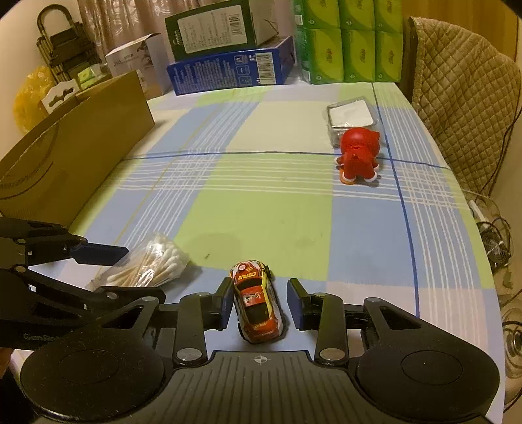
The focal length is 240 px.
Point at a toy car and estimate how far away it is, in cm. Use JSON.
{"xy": [260, 324], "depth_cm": 12.9}
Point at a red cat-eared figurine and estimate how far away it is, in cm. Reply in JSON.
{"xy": [359, 143], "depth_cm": 24.0}
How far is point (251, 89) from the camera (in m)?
0.467
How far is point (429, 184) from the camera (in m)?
0.230
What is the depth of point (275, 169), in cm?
28.0
